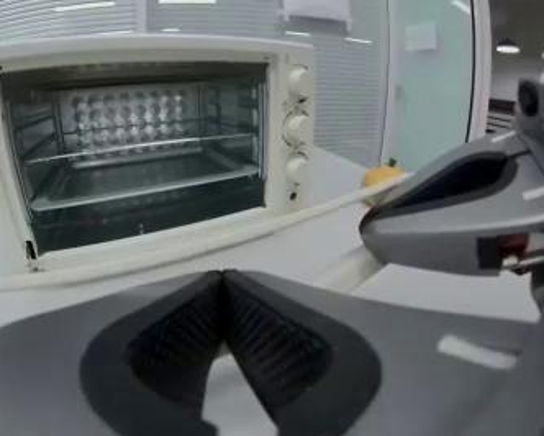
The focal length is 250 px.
What's farther from the viewpoint: the point at (376,215) or the point at (331,168)? Reply in plain English.
=> I'd go with the point at (331,168).
quick q: the point at (126,10) farther from cam than the point at (361,107)?
=> no
What distance is the point at (281,43) from the camera at? Reply in plain English.
=> Somewhere near 260 mm.
Please identify which of the point at (38,227) and the point at (284,248) is nearest the camera. Reply in plain English.
=> It's the point at (38,227).
I need the actual distance from the point at (126,10) to the point at (281,43), not the on-screen one. Reply in plain English.
=> Around 703 mm.
